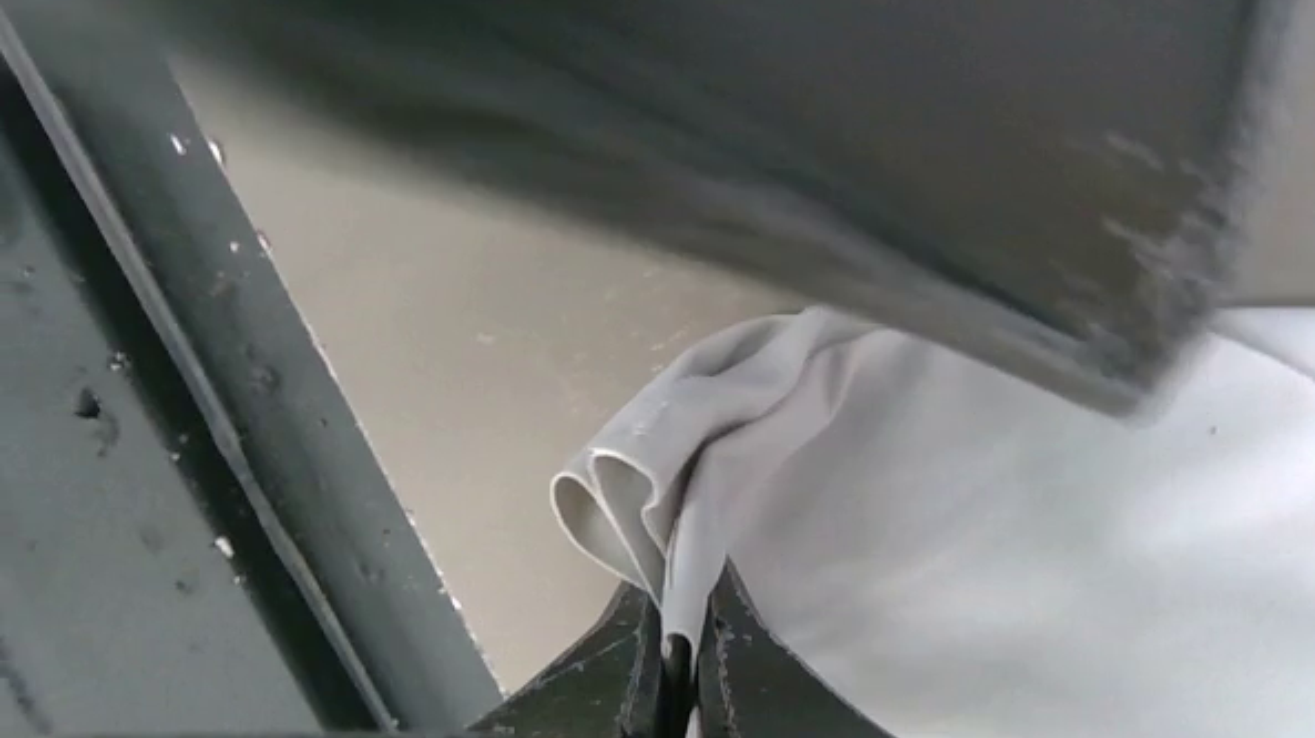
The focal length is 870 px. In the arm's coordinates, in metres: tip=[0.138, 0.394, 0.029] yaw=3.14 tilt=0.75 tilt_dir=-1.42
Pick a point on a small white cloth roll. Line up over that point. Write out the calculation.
Small white cloth roll: at (1012, 570)
Spot straight below the gripper: (700, 551)
Offset right in the picture ~ 0.057 m
Offset up in the picture ~ -0.001 m
Picture right, in the arm's axes = (cos(yaw), sin(yaw)) = (cos(3.14), sin(3.14)) = (-1.000, 0.002)
Picture up, in the arm's axes = (-sin(yaw), cos(yaw)) = (-0.002, -1.000)
Move = offset right * picture right + offset up * picture up = 0.057 * (-1.000, 0.002) + (-0.001) * (-0.002, -1.000) = (-0.057, 0.001) m
Goal = tip + move = (0.138, 0.394) + (-0.057, 0.001) = (0.081, 0.395) m
Length of the move = sqrt((-0.057)**2 + 0.001**2) = 0.057 m
Lined up already (within 0.02 m)? 0.057 >= 0.02, so no
